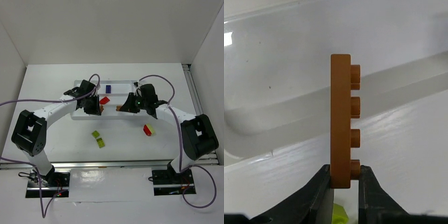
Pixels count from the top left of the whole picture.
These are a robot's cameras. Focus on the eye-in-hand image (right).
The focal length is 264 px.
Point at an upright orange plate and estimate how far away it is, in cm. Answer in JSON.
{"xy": [340, 113], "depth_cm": 12.6}
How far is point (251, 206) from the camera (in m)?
0.223
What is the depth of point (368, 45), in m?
0.199
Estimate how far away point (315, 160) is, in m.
0.226
